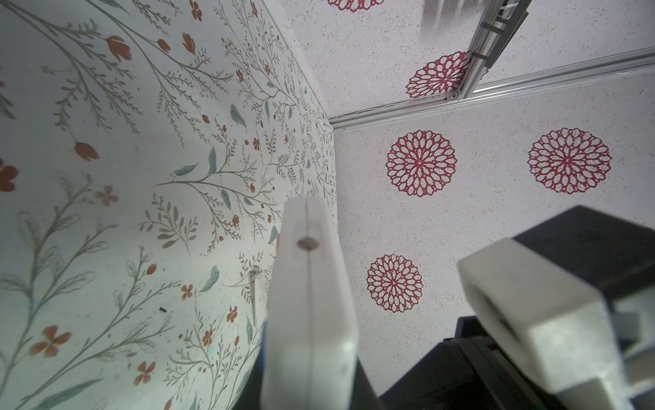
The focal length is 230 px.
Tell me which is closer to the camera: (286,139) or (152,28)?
(152,28)

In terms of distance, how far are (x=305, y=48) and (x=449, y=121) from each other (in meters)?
0.513

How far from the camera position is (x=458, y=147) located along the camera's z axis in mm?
723

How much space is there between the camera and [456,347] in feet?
0.407

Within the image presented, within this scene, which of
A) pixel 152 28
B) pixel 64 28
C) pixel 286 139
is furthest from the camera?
pixel 286 139

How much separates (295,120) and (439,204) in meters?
0.536

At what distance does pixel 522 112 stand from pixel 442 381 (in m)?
0.860

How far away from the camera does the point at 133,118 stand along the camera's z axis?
16.5cm

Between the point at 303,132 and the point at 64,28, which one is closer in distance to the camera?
the point at 64,28

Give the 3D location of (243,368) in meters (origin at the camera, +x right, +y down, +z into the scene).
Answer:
(-0.072, 0.173, 0.256)

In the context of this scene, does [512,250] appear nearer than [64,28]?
Yes

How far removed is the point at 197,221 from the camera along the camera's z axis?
21.3 cm

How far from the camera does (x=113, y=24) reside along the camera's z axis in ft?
0.515

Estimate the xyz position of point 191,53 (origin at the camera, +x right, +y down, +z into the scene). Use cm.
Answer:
(-11.2, -13.4, 22.1)

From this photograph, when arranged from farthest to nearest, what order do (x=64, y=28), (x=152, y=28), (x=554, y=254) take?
1. (x=152, y=28)
2. (x=64, y=28)
3. (x=554, y=254)

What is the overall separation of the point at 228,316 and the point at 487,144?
826mm

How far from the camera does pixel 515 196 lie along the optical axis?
0.659 m

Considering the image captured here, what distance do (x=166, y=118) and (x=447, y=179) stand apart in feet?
2.538

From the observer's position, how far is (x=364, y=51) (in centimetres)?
55.4

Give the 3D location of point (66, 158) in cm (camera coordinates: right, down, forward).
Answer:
(-13.6, -2.4, 12.8)

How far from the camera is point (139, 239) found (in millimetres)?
162

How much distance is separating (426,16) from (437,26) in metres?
0.041

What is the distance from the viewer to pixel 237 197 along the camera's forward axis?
27.0 cm
